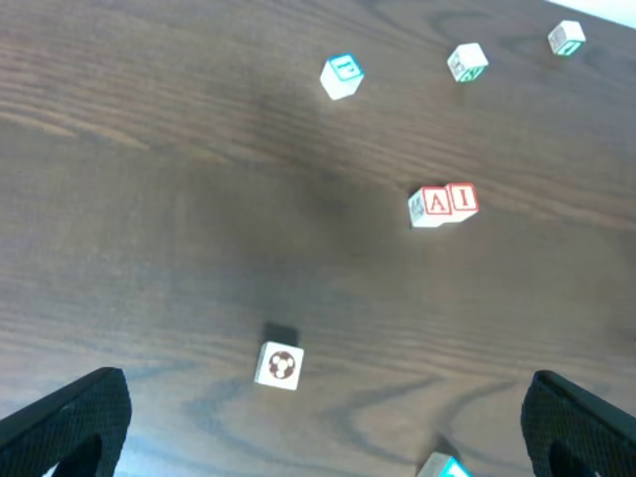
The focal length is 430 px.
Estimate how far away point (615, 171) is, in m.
0.538
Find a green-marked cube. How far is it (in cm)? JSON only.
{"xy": [567, 39], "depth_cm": 55.5}
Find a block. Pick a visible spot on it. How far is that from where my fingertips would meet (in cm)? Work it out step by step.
Where the fingertips would meet: at (318, 391), depth ≈ 9.5 cm
Block: at (341, 77), depth ≈ 43.1 cm
Forward = object depth - fingertip depth = 43.1 - 9.5 = 33.6 cm
Right of the fingertips ≈ 2.0 cm
Down from the fingertips ≈ -19.6 cm
Distance = √(forward² + right² + down²) = √(33.6² + 2.0² + (-19.6)²) = 39.0 cm
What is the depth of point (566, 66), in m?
0.576
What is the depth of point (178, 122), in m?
0.401
